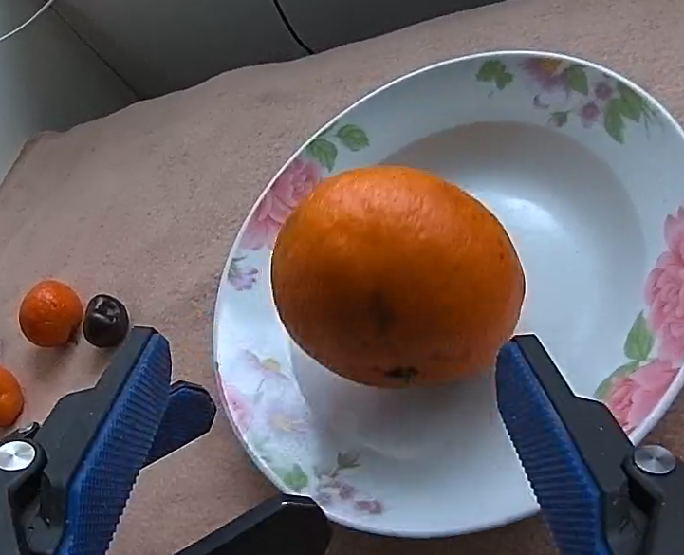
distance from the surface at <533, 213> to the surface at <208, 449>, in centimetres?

Approximately 15.7 centimetres

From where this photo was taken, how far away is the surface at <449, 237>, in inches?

Approximately 5.7 inches

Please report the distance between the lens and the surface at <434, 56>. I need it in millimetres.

Approximately 281 millimetres

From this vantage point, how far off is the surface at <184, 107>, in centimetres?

Approximately 38.2 centimetres

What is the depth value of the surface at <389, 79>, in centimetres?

Approximately 28.9 centimetres

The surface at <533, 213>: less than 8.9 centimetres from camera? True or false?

False

